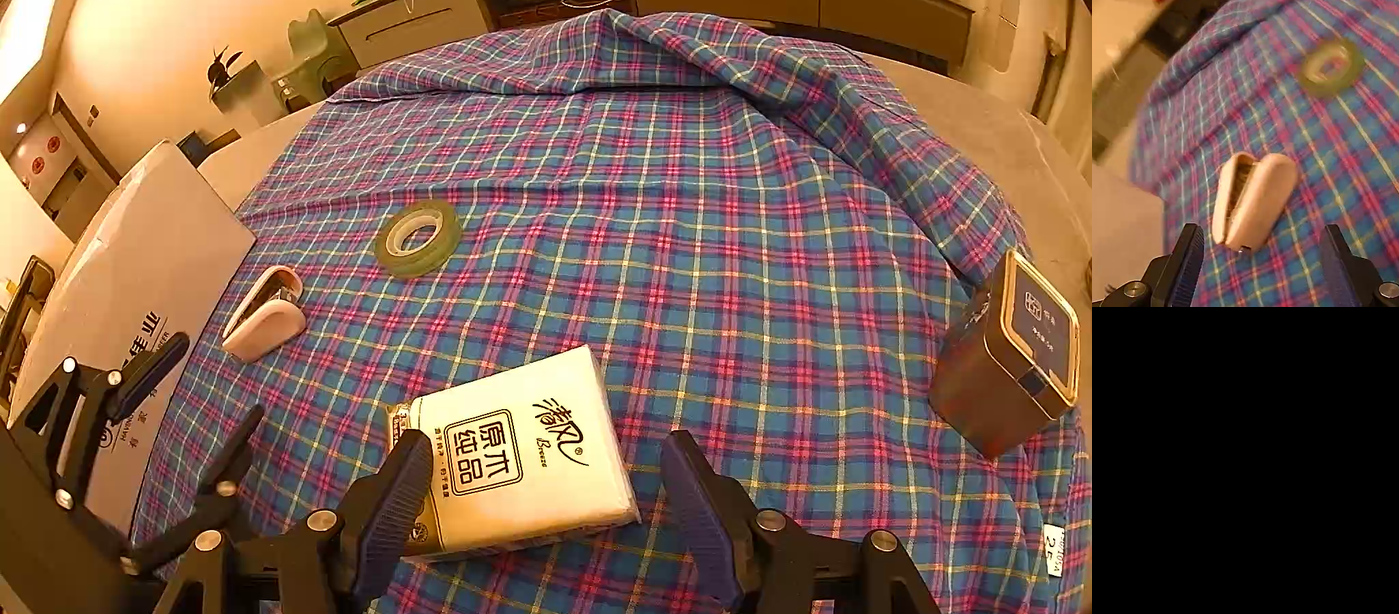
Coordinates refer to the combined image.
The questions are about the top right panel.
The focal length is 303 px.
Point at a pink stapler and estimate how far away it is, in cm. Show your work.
Location: (1254, 199)
Endpoints: (1240, 252), (1264, 156)
Size in pixels = √((1264 - 1240)² + (252 - 156)²) = 99 px
Actual size ≈ 4.9 cm
Depth = focal length · actual size / size in pixels = 303 · 4.9 / 99 = 15.0 cm
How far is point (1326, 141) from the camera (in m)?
0.161
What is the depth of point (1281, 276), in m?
0.137
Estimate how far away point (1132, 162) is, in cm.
35.3
